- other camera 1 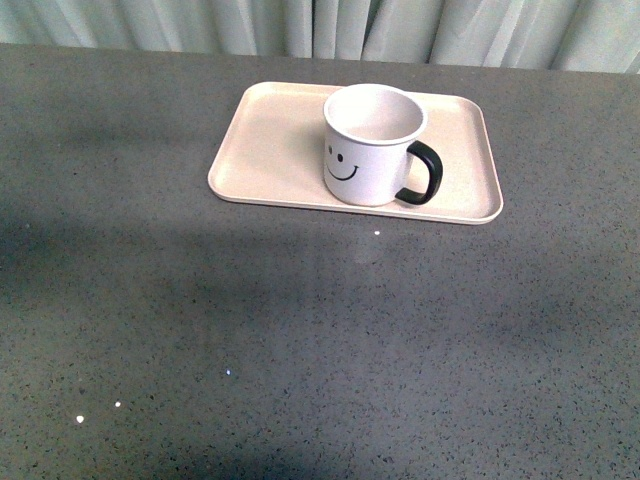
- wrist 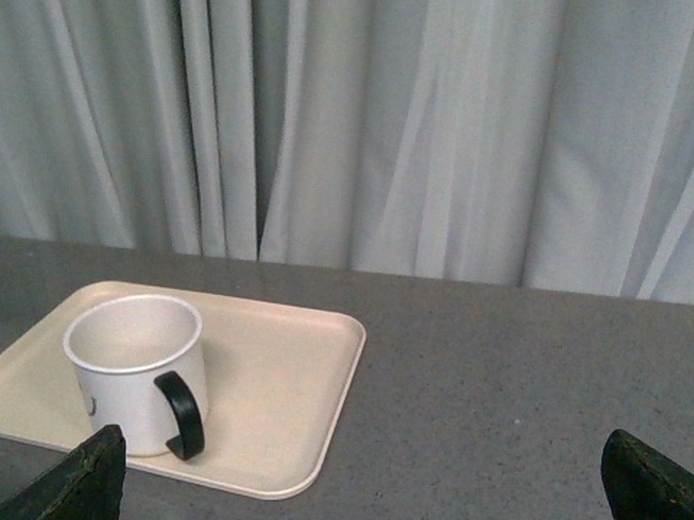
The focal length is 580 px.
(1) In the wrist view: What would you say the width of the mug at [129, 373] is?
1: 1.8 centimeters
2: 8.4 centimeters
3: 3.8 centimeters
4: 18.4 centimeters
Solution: 2
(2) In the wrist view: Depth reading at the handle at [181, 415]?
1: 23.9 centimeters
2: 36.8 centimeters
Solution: 2
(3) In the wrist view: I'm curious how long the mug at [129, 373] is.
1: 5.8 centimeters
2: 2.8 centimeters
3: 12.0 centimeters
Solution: 3
